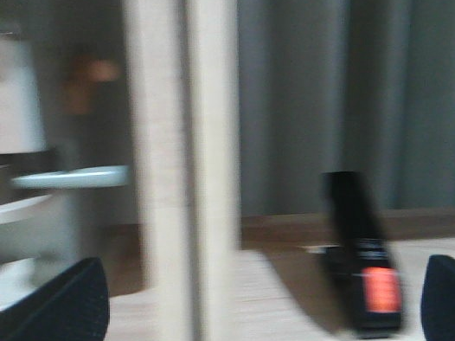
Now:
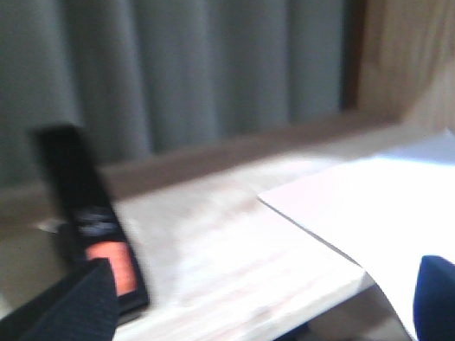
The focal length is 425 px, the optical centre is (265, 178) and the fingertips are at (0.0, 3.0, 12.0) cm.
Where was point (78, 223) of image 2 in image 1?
[354, 247]
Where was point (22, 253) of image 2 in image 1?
[294, 264]
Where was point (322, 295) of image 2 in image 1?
out of view
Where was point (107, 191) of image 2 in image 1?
[378, 228]
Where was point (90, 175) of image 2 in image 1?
[363, 213]
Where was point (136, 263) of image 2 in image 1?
[401, 290]
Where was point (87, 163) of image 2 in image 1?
[363, 203]
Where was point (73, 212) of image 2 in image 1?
[353, 238]
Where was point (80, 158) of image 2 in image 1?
[358, 199]
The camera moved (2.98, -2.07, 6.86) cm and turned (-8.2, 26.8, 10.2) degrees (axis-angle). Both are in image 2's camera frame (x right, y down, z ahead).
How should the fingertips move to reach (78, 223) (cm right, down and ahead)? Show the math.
In image 1: (354, 247)
Lens distortion: small
Corrected for the turn = (354, 247) rotated by (8.2, -26.8, -10.2) degrees = (158, 186)
Parallax in x = 158 − 78 = 80 px
Pixels from centre = 158 − 265 = -107 px
Depth = (focal length × move right − pixels from centre × move ahead) ÷ parallax = (425 × 2.98 − (-107) × 6.86) ÷ 80 = (1266.5 − (-734.02)) ÷ 80 = 2000.52 ÷ 80 = 25.0 cm
Right of the camera = (x − centre x) × depth ÷ focal length = (78 − 265) × 25.0 ÷ 425 = -11.0 cm
Down from the camera = (y − centre y) × depth ÷ focal length = (223 − 178) × 25.0 ÷ 425 = 2.6 cm
From the fingertips = (right, down, depth) − fingertips = (-11.0, 2.6, 25.0) − (0.0, 3.0, 12.0) = (-11.0, -0.4, 13.0) cm
If I closed now, would that point be between the fingertips? no
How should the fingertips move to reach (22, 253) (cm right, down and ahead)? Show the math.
In image 1: (294, 264)
Lens distortion: small
Corrected for the turn = (294, 264) rotated by (8.2, -26.8, -10.2) degrees = (98, 217)
Parallax in x = 98 − 22 = 76 px
Pixels from centre = 98 − 265 = -167 px
Depth = (focal length × move right − pixels from centre × move ahead) ÷ parallax = (425 × 2.98 − (-167) × 6.86) ÷ 76 = (1266.5 − (-1145.62)) ÷ 76 = 2412.12 ÷ 76 = 31.7 cm
Right of the camera ≈ -17.9 cm
Down from the camera ≈ 5.5 cm
From the fingertips = (right, down, depth) − fingertips = (-17.9, 5.5, 31.7) − (0.0, 3.0, 12.0) = (-17.9, 2.5, 19.7) cm
If I closed now, would that point be between the fingertips? no
